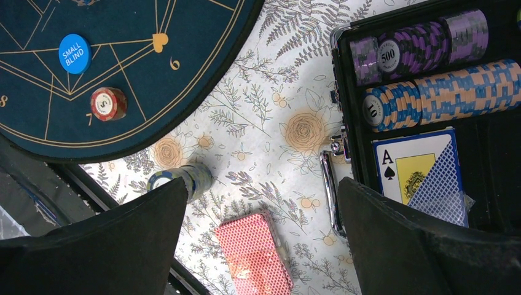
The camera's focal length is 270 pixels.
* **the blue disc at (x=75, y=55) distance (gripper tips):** 341 millimetres.
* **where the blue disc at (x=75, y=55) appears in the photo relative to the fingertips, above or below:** Above.
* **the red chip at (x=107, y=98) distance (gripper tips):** 268 millimetres.
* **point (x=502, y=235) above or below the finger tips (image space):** Below.
